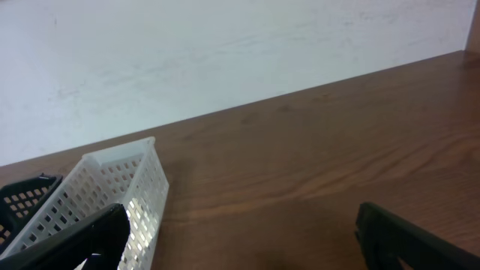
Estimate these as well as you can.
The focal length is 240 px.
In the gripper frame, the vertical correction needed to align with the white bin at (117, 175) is 15.4 cm down.
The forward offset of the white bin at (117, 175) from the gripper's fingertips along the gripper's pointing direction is 25.7 cm.
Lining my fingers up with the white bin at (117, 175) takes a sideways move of 19.7 cm to the left.
